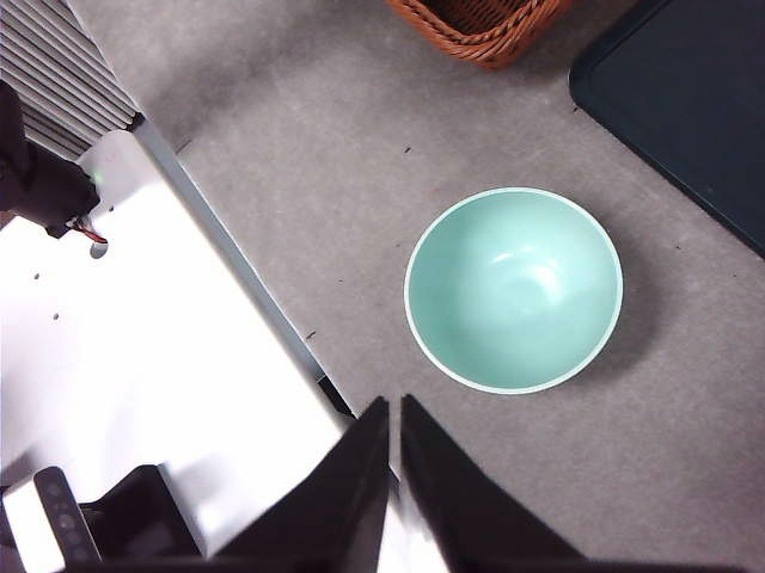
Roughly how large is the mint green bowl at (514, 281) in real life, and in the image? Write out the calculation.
Actual size ≈ 12.0 cm
Edge pixels: (404, 290), (622, 290)
Size in pixels = 622 − 404 = 218 px
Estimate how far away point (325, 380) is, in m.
0.383
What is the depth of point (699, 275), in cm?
32.4
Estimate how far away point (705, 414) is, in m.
0.303
